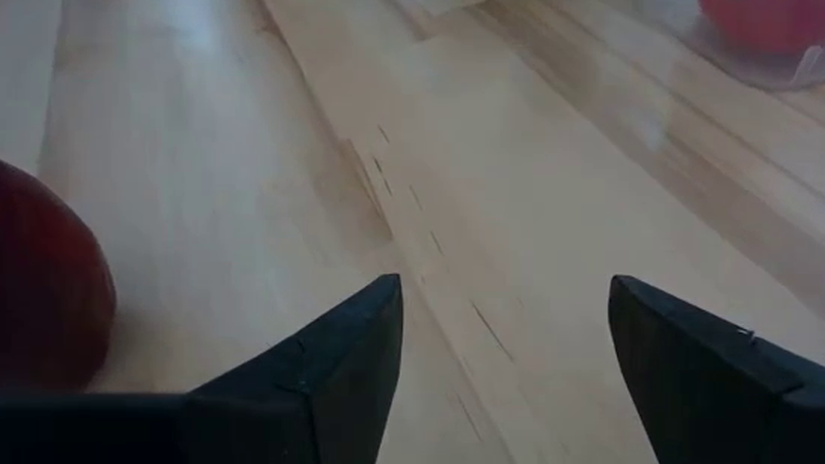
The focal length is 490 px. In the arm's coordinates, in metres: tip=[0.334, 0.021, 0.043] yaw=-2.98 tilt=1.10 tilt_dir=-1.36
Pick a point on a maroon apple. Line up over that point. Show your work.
Maroon apple: at (47, 277)
Going straight down, the gripper lands at: (518, 395)
Offset right in the image ≈ -0.130 m
Offset up in the image ≈ 0.017 m
Image right, in the arm's axes = (cos(yaw), sin(yaw)) = (cos(-2.98), sin(-2.98)) = (-0.987, -0.161)
Image up, in the arm's axes = (-sin(yaw), cos(yaw)) = (0.161, -0.987)
Move = offset right * image right + offset up * image up = -0.130 * (-0.987, -0.161) + 0.017 * (0.161, -0.987) = (0.131, 0.004) m
Target = tip + move = (0.334, 0.021) + (0.131, 0.004) = (0.465, 0.025) m
Length of the move = sqrt(0.131^2 + 0.004^2) = 0.131 m
Already lined up (within 0.02 m)? 0.131 >= 0.02, so no
